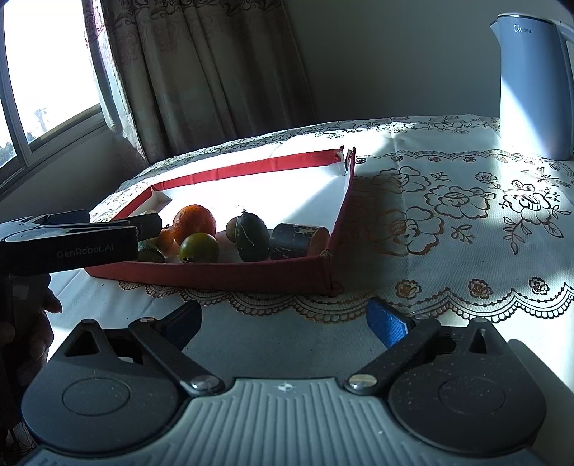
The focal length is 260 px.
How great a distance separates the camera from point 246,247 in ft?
0.710

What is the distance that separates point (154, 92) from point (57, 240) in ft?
2.679

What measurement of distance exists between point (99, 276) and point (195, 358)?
0.205 m

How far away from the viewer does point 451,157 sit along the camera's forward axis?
299mm

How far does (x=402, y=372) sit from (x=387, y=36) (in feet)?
4.103

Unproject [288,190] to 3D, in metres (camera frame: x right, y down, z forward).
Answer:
(0.005, -0.057, 0.316)

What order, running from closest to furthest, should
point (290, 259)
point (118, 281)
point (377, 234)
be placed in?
point (290, 259)
point (377, 234)
point (118, 281)

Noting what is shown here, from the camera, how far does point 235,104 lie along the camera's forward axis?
92.1cm

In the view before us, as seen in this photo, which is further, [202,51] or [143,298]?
[202,51]

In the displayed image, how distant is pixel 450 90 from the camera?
32.97 inches

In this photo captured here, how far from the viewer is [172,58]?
0.696 m

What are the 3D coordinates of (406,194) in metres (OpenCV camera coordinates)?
(0.125, -0.046, 0.252)

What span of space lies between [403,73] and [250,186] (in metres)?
1.009

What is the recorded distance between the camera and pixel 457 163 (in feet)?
0.929

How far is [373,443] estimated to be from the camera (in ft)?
0.127

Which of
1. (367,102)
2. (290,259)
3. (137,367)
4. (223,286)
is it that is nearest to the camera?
(137,367)

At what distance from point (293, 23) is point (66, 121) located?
3.566ft

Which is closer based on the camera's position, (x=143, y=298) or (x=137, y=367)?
(x=137, y=367)

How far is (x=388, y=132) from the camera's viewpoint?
0.432 meters

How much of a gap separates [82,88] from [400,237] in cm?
112.9

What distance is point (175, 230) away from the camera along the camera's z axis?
0.819 ft

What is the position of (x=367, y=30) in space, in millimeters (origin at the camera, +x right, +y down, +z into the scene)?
(360, -901, 859)
